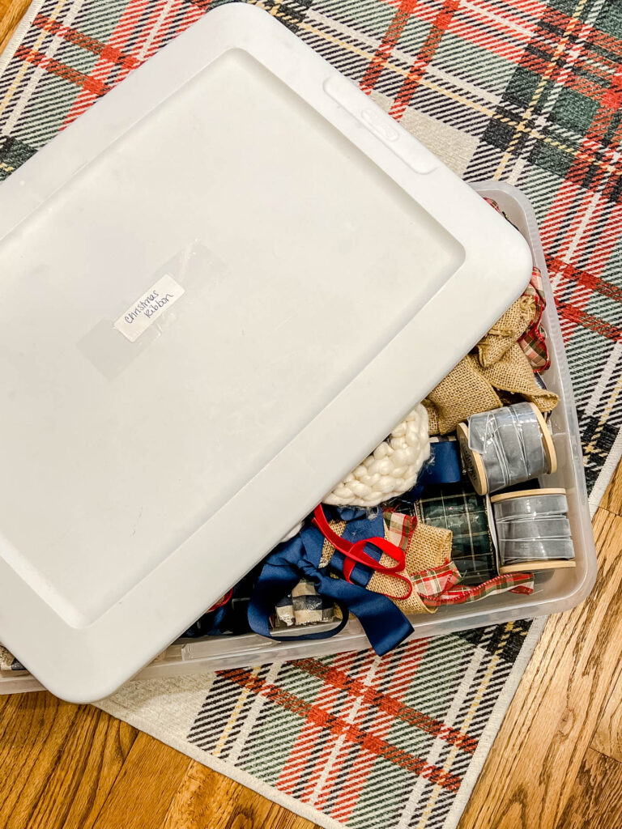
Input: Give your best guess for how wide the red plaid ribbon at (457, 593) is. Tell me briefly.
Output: Maybe 0.041 m.
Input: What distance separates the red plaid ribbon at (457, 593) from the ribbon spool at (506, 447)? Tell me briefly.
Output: Approximately 0.153 m.
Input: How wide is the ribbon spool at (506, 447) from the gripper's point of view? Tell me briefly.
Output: Probably around 0.086 m.
